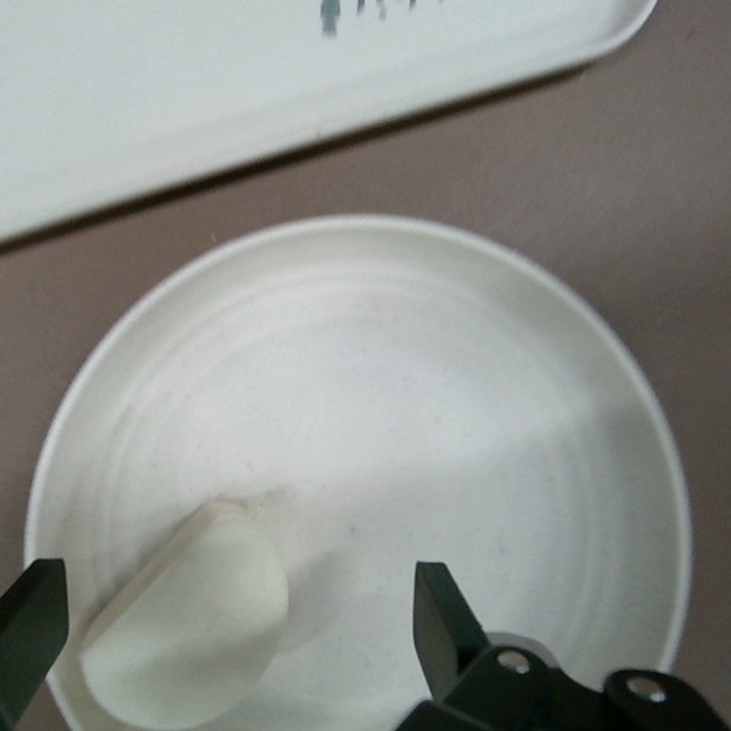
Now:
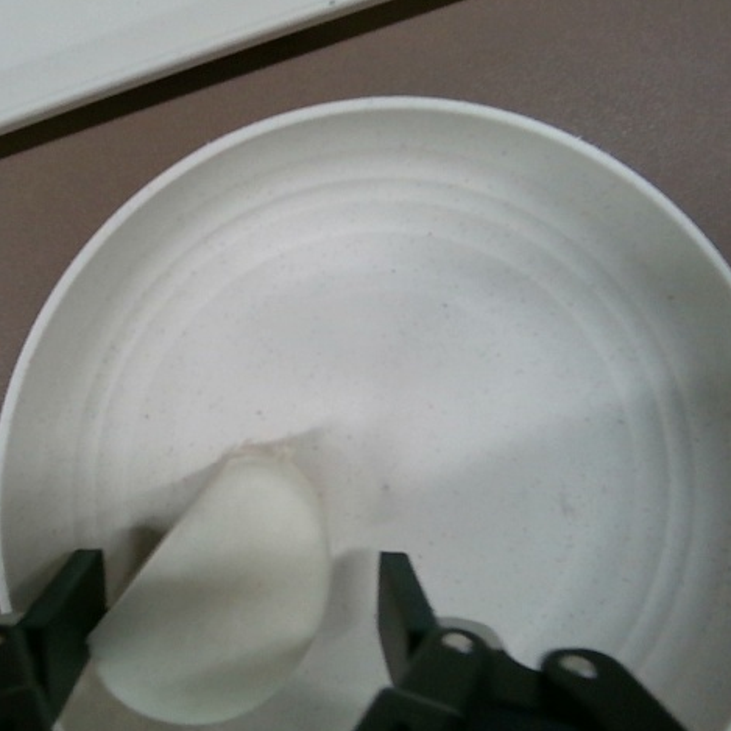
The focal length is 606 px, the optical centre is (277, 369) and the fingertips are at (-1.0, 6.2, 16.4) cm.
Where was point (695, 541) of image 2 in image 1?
[608, 581]
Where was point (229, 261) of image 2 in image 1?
[228, 338]
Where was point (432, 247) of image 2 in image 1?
[397, 330]
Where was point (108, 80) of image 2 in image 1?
[131, 188]
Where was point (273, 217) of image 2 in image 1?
[265, 303]
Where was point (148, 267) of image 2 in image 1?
[161, 344]
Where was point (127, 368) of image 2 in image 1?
[139, 425]
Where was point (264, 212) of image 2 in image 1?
[258, 299]
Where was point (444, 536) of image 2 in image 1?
[401, 572]
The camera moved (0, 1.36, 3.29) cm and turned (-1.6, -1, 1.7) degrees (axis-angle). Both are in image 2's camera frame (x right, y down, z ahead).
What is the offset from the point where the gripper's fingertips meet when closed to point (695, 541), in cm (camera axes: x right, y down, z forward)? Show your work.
Match in image 1: (608, 581)
Lens distortion: small
With the camera's turn undone = (608, 581) rotated by (1.6, 1, -1.7) degrees = (625, 554)
Disparity in x = 625 - 695 = -70 px
Pixels from centre = 625 - 277 = 348 px
Depth = (focal length * move right - pixels from centre * move ahead) / disparity = (606 * 0 - 348 * 3.29) / (-70) = (0 - 1144.92) / (-70) = -1144.92 / (-70) = 16.4 cm
Right of the camera ≈ 11.5 cm
Down from the camera ≈ 4.7 cm
Offset = (right, down, depth) - fingertips = (11.5, 4.7, 16.4) - (-1.0, 6.2, 16.4) = (12.5, -1.5, 0.0) cm
Between the fingers? no
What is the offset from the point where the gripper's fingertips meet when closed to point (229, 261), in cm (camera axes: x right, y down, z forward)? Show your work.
Match in image 1: (228, 338)
Lens distortion: small
With the camera's turn undone = (228, 338) rotated by (1.6, 1, -1.7) degrees = (237, 322)
Disparity in y = 322 - 261 = 61 px
Pixels from centre = 322 - 369 = -47 px
Depth = (focal length * move down - pixels from centre * move ahead) / disparity = (606 * 1.36 - (-47) * 3.29) / 61 = (824.16 - (-154.63)) / 61 = 978.79 / 61 = 16.0 cm
Right of the camera = (x - centre x) * depth / focal length = (229 - 277) * 16.0 / 606 = -1.3 cm
Down from the camera = (y - centre y) * depth / focal length = (261 - 369) * 16.0 / 606 = -2.9 cm
Offset = (right, down, depth) - fingertips = (-1.3, -2.9, 16.0) - (-1.0, 6.2, 16.4) = (-0.3, -9.1, -0.4) cm
Between the fingers? no
